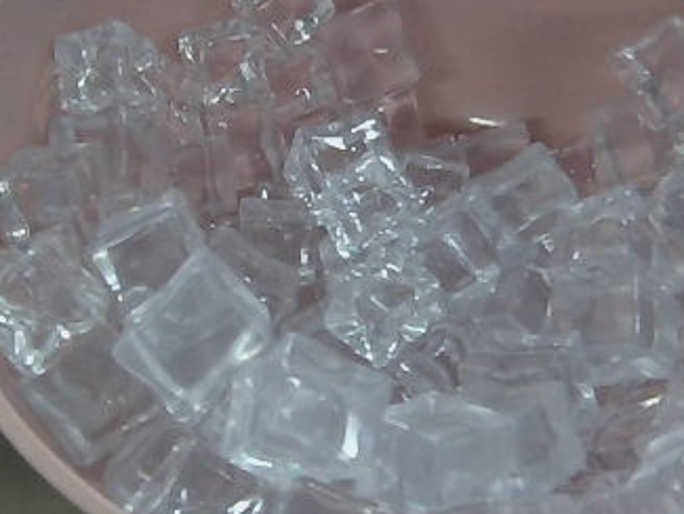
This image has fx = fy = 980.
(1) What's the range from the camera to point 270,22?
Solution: Close to 26.7 cm.
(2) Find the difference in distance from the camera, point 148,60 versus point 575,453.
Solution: Just about 4.0 cm.
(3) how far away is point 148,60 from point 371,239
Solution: Just about 7.0 cm.
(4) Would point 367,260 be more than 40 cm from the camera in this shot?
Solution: no
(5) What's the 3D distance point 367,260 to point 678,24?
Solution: That's roughly 10.1 cm.
